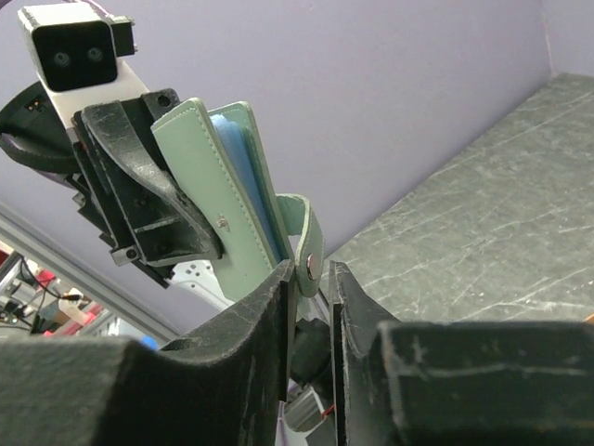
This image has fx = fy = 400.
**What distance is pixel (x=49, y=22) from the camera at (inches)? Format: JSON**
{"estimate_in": 8.9}

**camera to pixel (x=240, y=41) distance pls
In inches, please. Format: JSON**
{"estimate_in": 25.9}

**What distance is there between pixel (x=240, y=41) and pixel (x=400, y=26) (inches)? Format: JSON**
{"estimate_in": 11.5}

